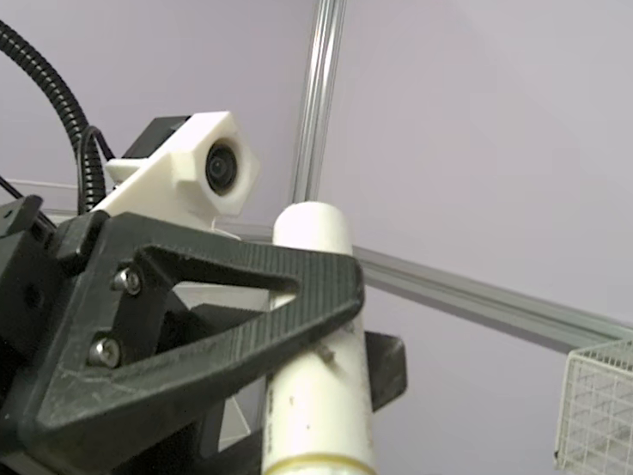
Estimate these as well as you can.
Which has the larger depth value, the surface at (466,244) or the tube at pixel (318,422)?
the surface at (466,244)

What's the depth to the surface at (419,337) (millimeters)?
766 millimeters

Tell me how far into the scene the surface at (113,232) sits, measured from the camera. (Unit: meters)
0.161 meters

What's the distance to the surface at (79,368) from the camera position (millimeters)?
135 millimeters

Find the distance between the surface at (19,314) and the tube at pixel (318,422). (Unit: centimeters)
7.9 centimeters

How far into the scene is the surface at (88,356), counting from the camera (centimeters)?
13.6 centimeters

